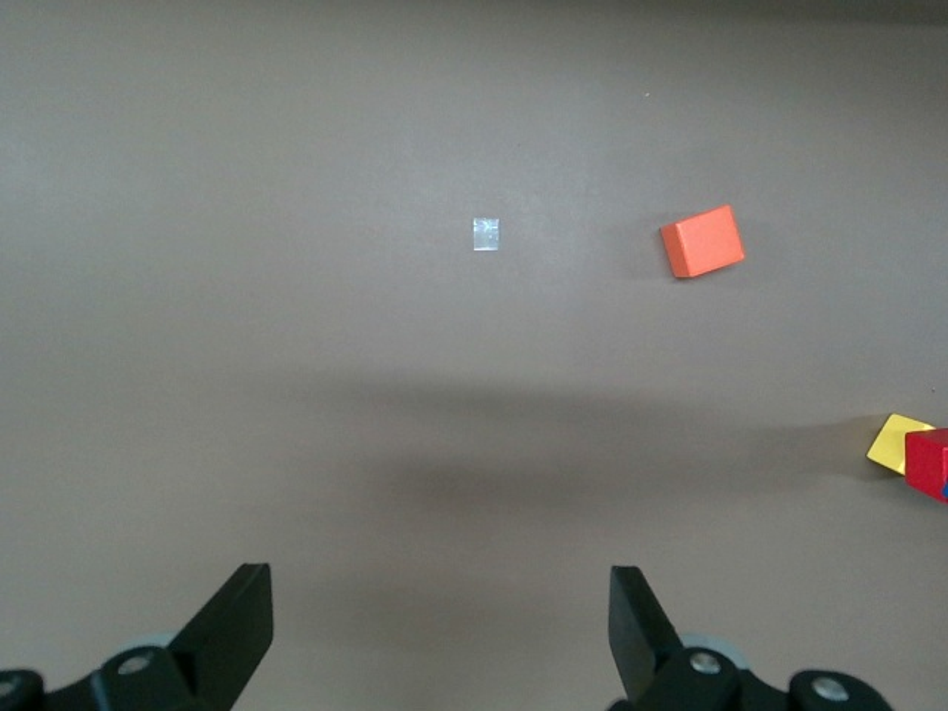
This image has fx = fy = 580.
range to the orange-red cube at (702,243) from gripper tips: 16.4 in
